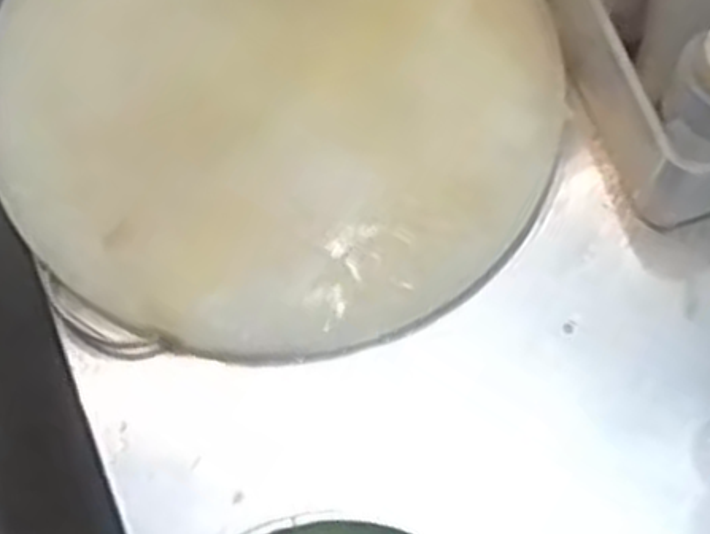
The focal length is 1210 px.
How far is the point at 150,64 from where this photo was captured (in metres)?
0.909

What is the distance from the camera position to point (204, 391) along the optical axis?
32.39 inches

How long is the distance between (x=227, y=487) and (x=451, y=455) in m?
0.150

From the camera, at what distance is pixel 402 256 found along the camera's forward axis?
85.7cm

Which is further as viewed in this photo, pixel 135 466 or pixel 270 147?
pixel 270 147

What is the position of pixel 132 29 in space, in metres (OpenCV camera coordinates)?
(-0.169, -0.181, 0.918)

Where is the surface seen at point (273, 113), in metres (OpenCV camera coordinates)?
(-0.060, -0.113, 0.893)

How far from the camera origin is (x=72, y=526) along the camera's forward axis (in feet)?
5.140

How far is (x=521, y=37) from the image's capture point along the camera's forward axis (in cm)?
91.0

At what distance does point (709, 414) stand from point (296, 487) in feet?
0.925

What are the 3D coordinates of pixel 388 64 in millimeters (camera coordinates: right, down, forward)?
(25, -151, 901)

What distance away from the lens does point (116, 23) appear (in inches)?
36.19

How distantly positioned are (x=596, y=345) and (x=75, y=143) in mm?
402

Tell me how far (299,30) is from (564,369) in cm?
32.0

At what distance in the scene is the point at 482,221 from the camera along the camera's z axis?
34.34 inches

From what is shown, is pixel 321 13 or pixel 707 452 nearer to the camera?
pixel 707 452

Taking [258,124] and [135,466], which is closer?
[135,466]

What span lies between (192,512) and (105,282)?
6.86 inches

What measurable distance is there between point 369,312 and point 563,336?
13.8 cm

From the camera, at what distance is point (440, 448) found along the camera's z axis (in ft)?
2.690

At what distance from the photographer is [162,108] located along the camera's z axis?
0.898 meters
